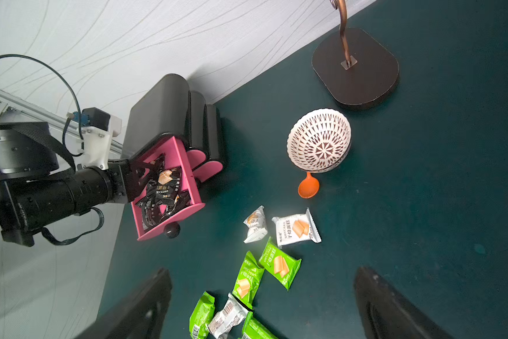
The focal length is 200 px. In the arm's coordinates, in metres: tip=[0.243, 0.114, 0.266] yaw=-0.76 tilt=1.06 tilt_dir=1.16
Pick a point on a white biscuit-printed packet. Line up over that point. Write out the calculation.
White biscuit-printed packet: pixel (296, 228)
Where the gripper would land: (350, 284)
Offset right in the picture ~ -0.073 m
Offset up in the picture ~ 0.084 m
Picture right, in the arm's axes = (cos(yaw), sin(yaw)) = (cos(-0.76), sin(-0.76)) = (0.725, -0.689)
Picture up, in the arm's axes = (-sin(yaw), cos(yaw)) = (0.689, 0.725)
Move = offset right * picture right + offset up * picture up = -0.073 * (0.725, -0.689) + 0.084 * (0.689, 0.725) = (0.005, 0.111) m
Goal = tip + move = (0.243, 0.114) + (0.005, 0.111) = (0.248, 0.225) m
Distance to move = sqrt(0.005**2 + 0.111**2) = 0.111 m
Lined up to begin with (within 0.02 m)? 0.111 >= 0.02, so no
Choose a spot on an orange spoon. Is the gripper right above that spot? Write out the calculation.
Orange spoon: pixel (309, 185)
Where the gripper would land: (350, 284)
Offset right in the picture ~ -0.041 m
Offset up in the picture ~ 0.156 m
Picture right, in the arm's axes = (cos(yaw), sin(yaw)) = (cos(-0.76), sin(-0.76)) = (0.725, -0.689)
Picture up, in the arm's axes = (-sin(yaw), cos(yaw)) = (0.689, 0.725)
Move = offset right * picture right + offset up * picture up = -0.041 * (0.725, -0.689) + 0.156 * (0.689, 0.725) = (0.078, 0.141) m
Goal = tip + move = (0.243, 0.114) + (0.078, 0.141) = (0.321, 0.255) m
Distance to move = sqrt(0.078**2 + 0.141**2) = 0.161 m
Lined up (within 0.02 m)? 0.161 >= 0.02, so no
